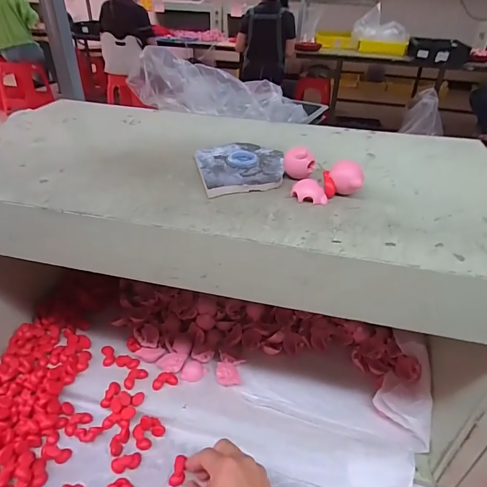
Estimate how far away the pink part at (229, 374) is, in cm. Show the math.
Opposite edges: (215, 374), (239, 374)
Physical size ≈ 3.1 cm
Size in pixels = 239 − 215 = 24 px
Focal length ≈ 370 px
Distance = focal length × physical size / size in pixels = 370 × 3.1 / 24 = 47.8 cm
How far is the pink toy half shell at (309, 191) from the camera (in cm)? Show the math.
Opposite edges: (290, 194), (325, 194)
Physical size ≈ 3.0 cm
Size in pixels = 325 − 290 = 35 px
Distance = focal length × physical size / size in pixels = 370 × 3.0 / 35 = 31.7 cm
